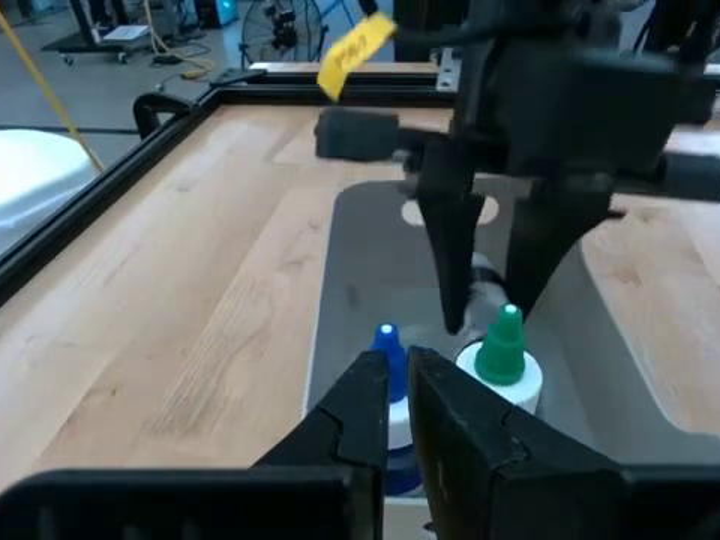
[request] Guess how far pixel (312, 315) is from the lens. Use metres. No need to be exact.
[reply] 0.33 m
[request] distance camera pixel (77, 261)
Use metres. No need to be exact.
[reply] 0.39 m
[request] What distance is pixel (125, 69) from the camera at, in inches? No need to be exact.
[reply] 147 in
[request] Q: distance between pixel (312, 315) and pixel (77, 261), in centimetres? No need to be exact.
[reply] 21 cm
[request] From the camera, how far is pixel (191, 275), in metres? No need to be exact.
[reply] 0.36 m
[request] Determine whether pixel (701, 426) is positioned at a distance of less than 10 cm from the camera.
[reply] Nope
